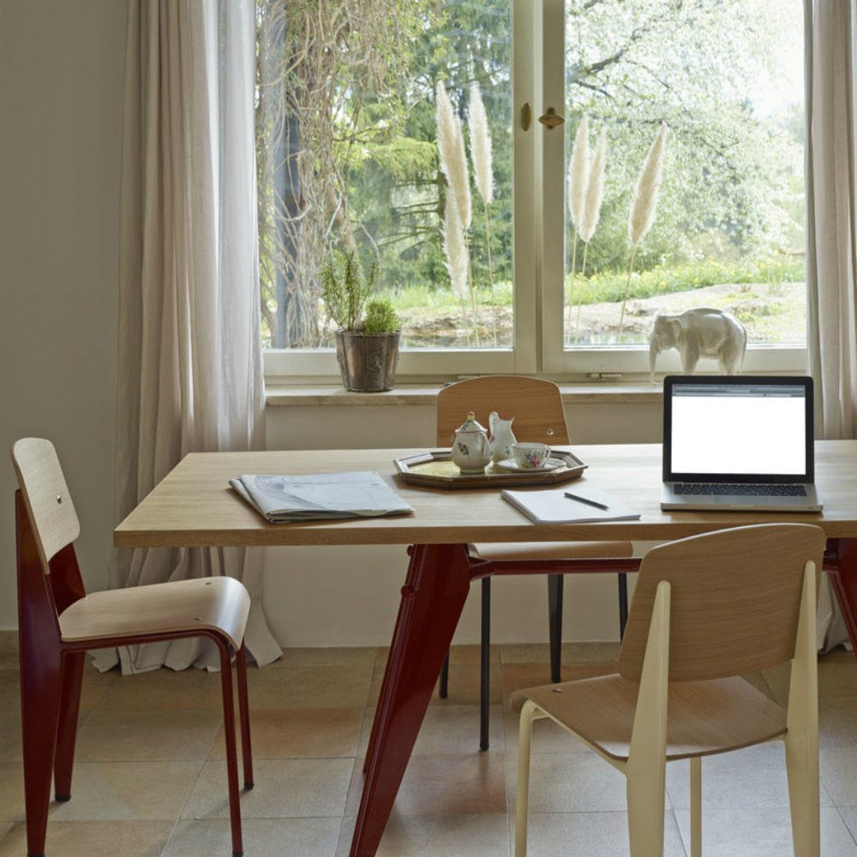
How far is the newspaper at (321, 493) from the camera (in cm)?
219.1
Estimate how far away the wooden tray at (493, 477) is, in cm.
234.4
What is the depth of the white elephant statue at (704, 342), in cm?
324.4
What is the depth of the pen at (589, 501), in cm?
218.0
